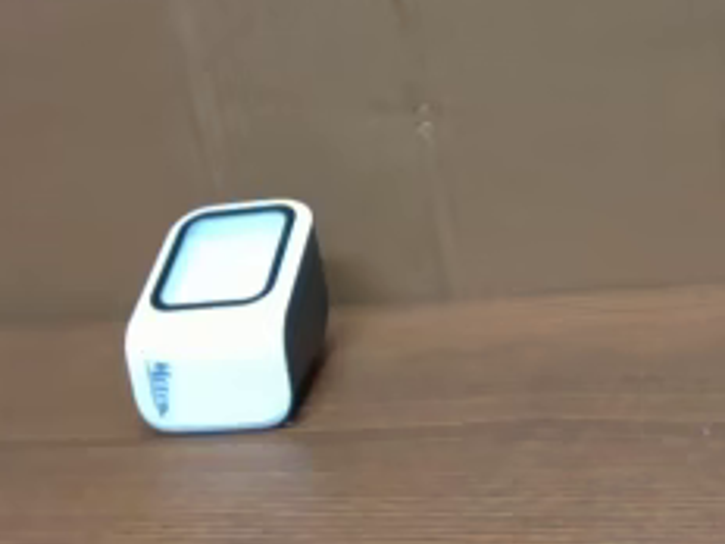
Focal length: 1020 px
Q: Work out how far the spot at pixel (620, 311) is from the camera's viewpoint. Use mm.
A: 595
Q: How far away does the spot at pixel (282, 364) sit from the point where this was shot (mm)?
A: 525
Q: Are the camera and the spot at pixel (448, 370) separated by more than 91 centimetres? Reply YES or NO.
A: NO
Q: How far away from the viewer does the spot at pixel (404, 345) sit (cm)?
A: 60.6
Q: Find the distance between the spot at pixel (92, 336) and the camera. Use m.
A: 0.719
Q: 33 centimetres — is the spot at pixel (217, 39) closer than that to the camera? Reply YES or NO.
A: NO
